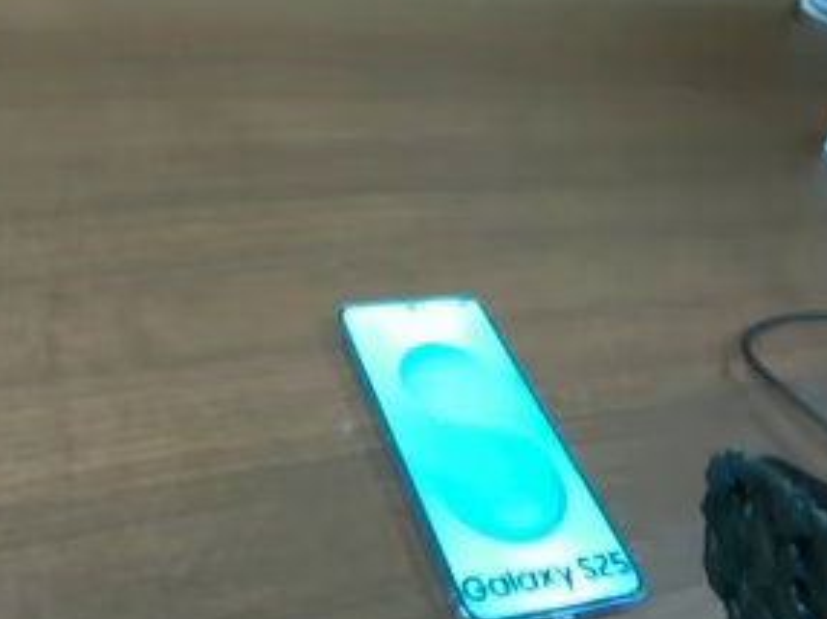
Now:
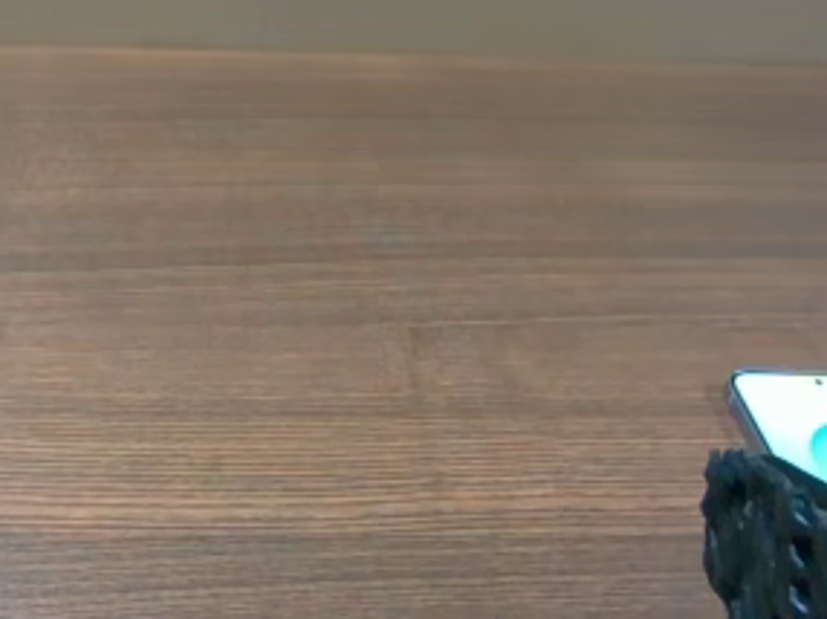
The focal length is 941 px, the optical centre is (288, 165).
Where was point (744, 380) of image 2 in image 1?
[351, 313]
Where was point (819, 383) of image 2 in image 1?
[412, 309]
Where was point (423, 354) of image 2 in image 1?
[61, 317]
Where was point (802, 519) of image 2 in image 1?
on the gripper
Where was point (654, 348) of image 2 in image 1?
[276, 290]
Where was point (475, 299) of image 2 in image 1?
[114, 256]
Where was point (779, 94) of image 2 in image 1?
[403, 34]
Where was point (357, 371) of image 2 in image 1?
out of view
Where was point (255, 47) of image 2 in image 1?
out of view
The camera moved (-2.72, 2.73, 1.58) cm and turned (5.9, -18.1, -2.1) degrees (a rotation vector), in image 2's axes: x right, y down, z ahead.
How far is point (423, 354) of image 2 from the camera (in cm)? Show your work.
Match in image 1: (61, 317)
Lens distortion: small
With the camera's turn undone = (61, 317) rotated by (-5.9, 18.1, 2.1) degrees = (354, 411)
Shift in x = 354 - 423 = -69 px
Pixels from centre = 354 - 288 = 66 px
Depth = (focal length · move right - pixels from centre · move ahead) / shift = (941 · (-2.72) - 66 · 1.58) / (-69) = (-2559.52 - 104.28) / (-69) = -2663.8 / (-69) = 38.6 cm
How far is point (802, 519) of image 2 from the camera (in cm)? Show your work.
Match in image 1: it moves with the camera, so can't triangulate
Estimated depth ≈ 8.2 cm
